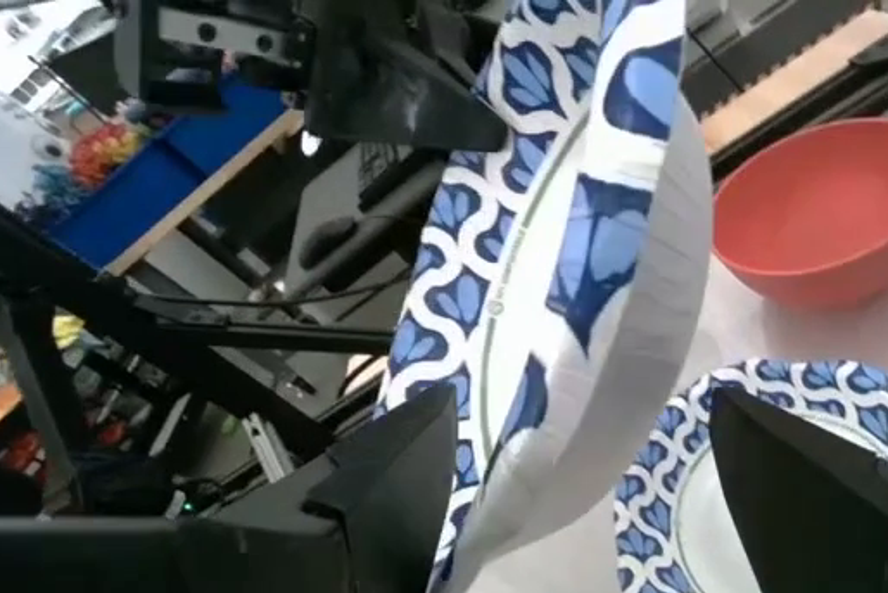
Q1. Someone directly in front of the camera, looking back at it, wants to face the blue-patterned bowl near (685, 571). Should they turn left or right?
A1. left

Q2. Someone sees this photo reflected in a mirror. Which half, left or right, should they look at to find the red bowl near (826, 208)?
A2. left

